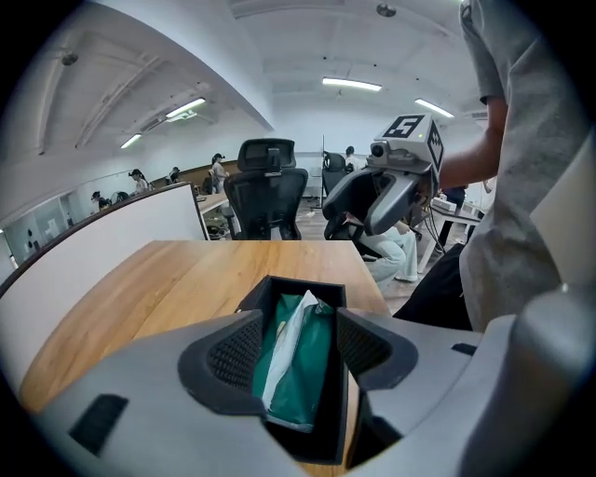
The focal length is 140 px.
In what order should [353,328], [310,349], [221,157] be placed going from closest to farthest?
[353,328]
[310,349]
[221,157]

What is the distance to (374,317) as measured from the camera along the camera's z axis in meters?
0.085

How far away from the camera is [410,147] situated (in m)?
0.128

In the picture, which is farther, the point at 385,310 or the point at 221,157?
the point at 221,157

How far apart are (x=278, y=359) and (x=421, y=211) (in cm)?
26.9

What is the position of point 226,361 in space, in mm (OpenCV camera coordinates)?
(-43, 75, 64)

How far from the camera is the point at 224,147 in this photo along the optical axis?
3524mm

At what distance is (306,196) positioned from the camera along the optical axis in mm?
4186

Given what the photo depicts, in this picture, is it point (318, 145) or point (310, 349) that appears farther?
point (318, 145)

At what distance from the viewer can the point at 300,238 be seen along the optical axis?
118.8 centimetres

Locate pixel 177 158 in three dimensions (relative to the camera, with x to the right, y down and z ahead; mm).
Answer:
(-4134, -2781, 3542)

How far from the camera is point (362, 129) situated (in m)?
3.136

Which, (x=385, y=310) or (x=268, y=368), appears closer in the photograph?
(x=268, y=368)

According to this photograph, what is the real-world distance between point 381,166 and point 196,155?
5.485 meters

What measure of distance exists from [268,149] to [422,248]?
2426mm

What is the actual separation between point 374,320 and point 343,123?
15.187 ft

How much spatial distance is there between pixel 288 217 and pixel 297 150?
345.2cm

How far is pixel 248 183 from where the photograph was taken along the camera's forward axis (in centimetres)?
71.5

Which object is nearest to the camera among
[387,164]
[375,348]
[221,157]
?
[375,348]

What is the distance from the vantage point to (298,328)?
0.479 ft

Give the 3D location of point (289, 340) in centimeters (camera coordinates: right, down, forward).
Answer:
(-0.9, 10.7, 12.9)

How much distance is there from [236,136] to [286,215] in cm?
410.0

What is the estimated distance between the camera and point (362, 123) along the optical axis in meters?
3.062
